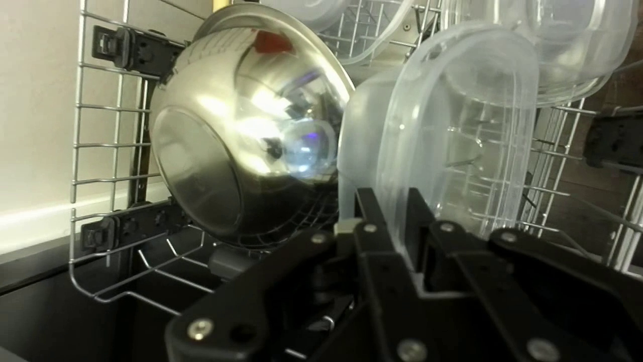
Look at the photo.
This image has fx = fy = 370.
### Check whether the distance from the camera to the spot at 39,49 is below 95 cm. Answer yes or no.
yes

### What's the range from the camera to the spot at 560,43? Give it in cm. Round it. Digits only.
34

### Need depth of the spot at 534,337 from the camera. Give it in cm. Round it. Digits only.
7

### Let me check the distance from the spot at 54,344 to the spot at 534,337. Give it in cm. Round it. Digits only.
38

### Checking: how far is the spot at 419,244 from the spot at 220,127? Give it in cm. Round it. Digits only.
23

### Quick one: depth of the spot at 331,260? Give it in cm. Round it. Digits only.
12

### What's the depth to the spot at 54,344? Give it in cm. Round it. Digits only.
32

